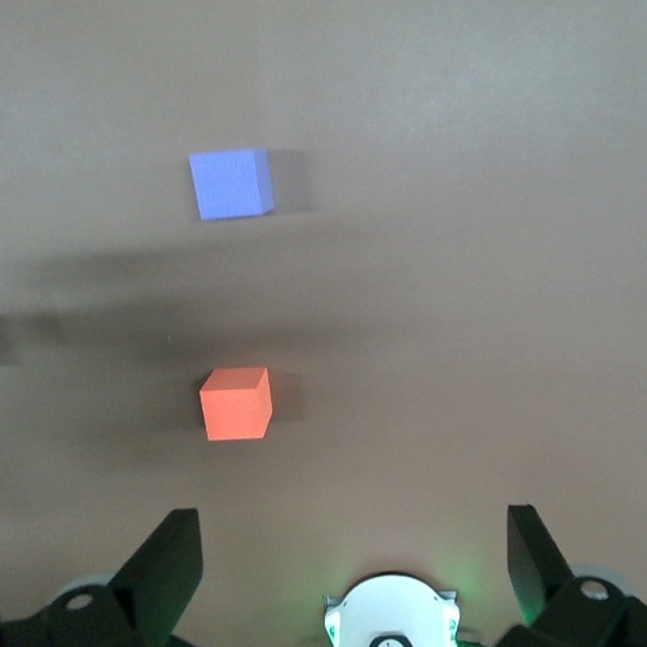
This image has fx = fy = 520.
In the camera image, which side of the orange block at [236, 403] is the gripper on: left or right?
Right

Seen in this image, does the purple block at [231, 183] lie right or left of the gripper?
Left

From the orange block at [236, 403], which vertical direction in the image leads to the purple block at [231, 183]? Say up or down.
Up

